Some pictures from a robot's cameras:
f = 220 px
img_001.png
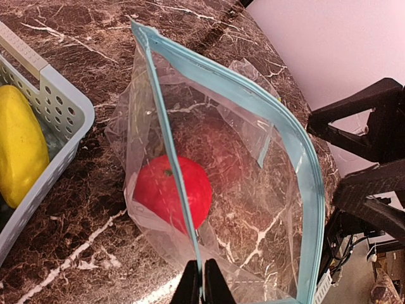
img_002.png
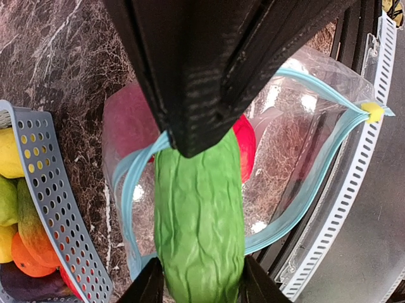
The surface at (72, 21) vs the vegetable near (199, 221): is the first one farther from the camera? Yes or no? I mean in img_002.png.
yes
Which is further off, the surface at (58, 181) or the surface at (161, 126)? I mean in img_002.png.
The surface at (58, 181) is farther.
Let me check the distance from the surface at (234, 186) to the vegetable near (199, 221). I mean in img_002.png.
roughly 0.7 inches
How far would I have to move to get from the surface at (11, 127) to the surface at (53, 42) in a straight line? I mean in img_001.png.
About 6.7 inches, straight-line.
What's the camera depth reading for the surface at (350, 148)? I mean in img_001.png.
Somewhere near 5.4 inches.
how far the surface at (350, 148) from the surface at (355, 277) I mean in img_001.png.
Roughly 23.3 inches.
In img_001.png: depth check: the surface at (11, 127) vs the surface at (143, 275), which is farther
The surface at (143, 275), it's more distant.
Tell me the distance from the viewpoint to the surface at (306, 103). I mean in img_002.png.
It's 9.3 inches away.
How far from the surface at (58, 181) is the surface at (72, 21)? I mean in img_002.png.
Around 7.9 inches.
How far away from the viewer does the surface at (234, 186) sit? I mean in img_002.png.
Maybe 3.1 inches.
